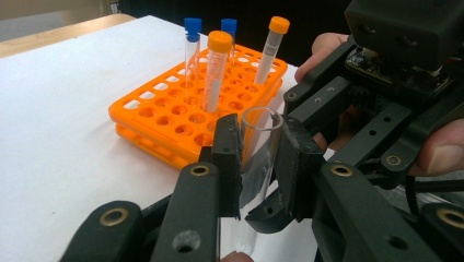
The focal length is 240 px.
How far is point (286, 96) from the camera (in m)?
0.147
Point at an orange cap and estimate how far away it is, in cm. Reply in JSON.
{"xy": [219, 38], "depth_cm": 19.9}
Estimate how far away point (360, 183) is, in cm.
6.5
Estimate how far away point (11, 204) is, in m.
0.202
